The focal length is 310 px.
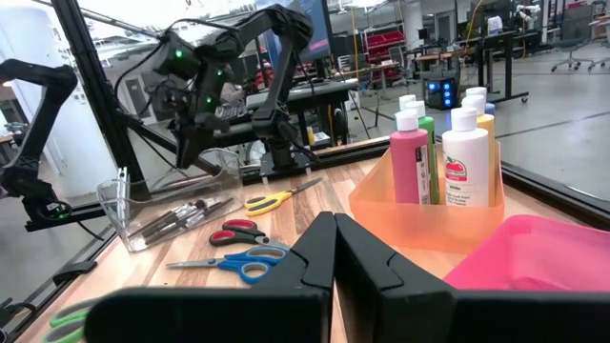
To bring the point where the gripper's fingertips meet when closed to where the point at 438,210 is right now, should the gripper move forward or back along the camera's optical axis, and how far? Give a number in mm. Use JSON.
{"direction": "forward", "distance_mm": 253}

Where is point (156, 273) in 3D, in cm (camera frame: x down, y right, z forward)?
(15.0, -22.4, 46.3)

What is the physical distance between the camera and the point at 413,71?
15.085 ft

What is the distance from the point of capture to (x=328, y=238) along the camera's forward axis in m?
0.08

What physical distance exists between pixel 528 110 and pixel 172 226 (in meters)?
4.63

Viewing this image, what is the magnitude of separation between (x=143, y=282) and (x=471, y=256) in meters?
0.43

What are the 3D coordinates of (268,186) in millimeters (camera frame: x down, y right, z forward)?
(29, -89, 729)

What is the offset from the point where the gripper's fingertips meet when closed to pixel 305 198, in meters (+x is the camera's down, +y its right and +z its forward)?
(0.031, -0.012, 0.514)

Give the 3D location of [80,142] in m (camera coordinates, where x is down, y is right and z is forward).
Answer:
(-0.349, -2.501, 3.408)

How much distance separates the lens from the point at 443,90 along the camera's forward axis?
4.20 metres

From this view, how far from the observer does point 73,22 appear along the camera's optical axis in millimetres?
625

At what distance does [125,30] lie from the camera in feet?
12.59

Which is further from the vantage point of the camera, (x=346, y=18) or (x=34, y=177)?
(x=346, y=18)

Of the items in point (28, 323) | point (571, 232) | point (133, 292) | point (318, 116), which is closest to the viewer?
point (133, 292)

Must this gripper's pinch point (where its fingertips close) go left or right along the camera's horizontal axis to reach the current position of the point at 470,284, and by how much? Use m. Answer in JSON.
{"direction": "right", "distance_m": 0.152}

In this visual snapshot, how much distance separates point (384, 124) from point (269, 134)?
3.64 metres

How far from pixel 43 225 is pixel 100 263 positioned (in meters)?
0.36

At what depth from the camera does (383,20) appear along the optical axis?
4.36 meters

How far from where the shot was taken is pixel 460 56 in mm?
4107

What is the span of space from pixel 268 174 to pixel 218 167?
0.391 feet

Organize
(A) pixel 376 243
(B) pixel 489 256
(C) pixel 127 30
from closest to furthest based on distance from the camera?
1. (A) pixel 376 243
2. (B) pixel 489 256
3. (C) pixel 127 30

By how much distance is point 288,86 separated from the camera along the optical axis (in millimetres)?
752

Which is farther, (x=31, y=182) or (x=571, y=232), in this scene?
(x=31, y=182)

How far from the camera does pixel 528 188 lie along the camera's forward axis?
1.552 ft

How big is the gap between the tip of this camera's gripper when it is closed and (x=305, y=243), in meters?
0.03

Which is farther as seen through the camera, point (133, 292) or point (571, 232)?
point (571, 232)

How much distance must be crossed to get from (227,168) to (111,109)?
314 millimetres
